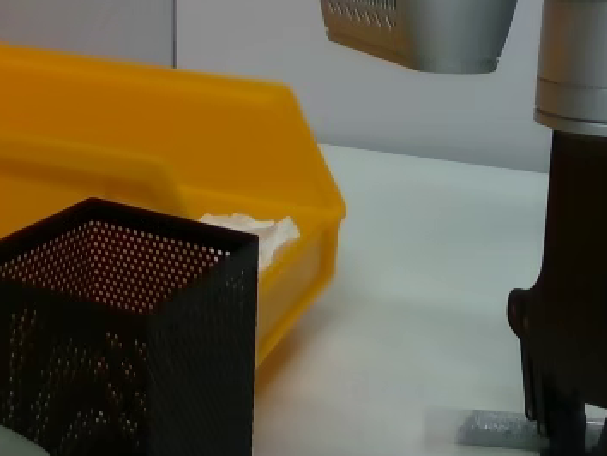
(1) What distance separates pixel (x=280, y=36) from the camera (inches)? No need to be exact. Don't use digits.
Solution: thirty-three inches
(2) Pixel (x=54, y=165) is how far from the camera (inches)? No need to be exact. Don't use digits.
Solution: sixteen inches
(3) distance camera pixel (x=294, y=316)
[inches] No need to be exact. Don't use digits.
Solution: nineteen inches
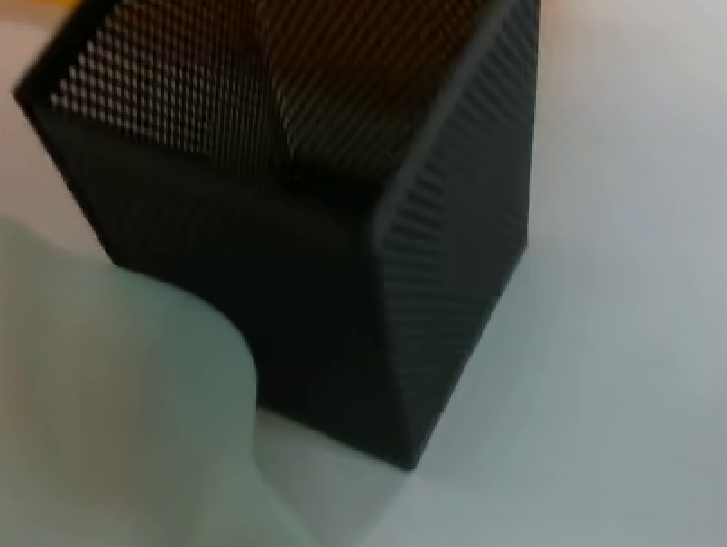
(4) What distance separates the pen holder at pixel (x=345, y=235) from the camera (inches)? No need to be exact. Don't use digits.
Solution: seven inches
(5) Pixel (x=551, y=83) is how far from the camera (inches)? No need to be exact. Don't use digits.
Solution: thirteen inches
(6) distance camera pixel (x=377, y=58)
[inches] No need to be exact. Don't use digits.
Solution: ten inches
